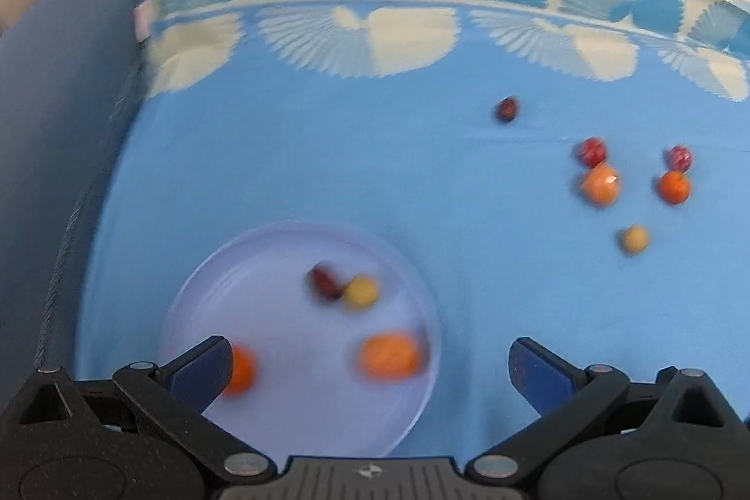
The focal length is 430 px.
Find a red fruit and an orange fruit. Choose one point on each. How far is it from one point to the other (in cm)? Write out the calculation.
Red fruit: pixel (593, 151), depth ≈ 39.2 cm
Orange fruit: pixel (387, 355), depth ≈ 27.6 cm
Gap across the image ≈ 27.5 cm
Depth gap = 39.2 − 27.6 = 11.6 cm
Total distance = √(gap across the image² + depth gap²) = √(27.5² + 11.6²) = 29.8 cm
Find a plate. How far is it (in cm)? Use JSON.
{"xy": [311, 404], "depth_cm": 27.8}
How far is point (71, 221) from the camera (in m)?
0.31
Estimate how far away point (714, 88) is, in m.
0.50
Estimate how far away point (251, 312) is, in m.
0.31
